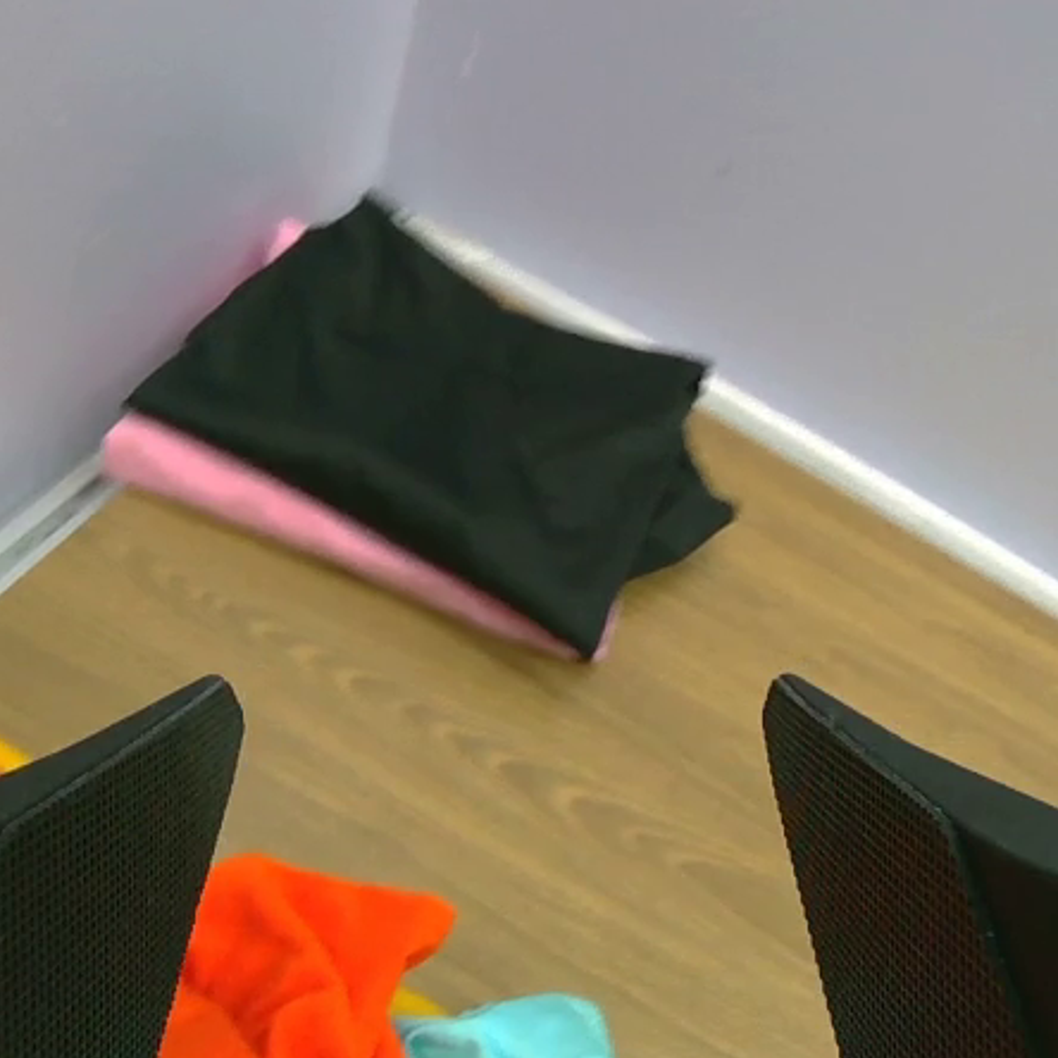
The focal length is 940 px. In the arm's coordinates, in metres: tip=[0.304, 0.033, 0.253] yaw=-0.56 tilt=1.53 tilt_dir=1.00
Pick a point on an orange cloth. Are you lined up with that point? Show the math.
Orange cloth: pixel (282, 1049)
Going straight down, the gripper lands at: (340, 958)
Error right in the picture ≈ -0.013 m
Error up in the picture ≈ -0.026 m
Picture right, in the arm's axes = (cos(yaw), sin(yaw)) = (cos(-0.56), sin(-0.56)) = (0.847, -0.531)
Picture up, in the arm's axes = (-sin(yaw), cos(yaw)) = (0.531, 0.847)
Move = error right * picture right + error up * picture up = -0.013 * (0.847, -0.531) + (-0.026) * (0.531, 0.847) = (-0.025, -0.015) m
Target = tip + move = (0.304, 0.033) + (-0.025, -0.015) = (0.279, 0.018) m
Length of the move = sqrt((-0.025)^2 + (-0.015)^2) = 0.029 m
Lined up (within 0.02 m)? 0.029 >= 0.02, so no
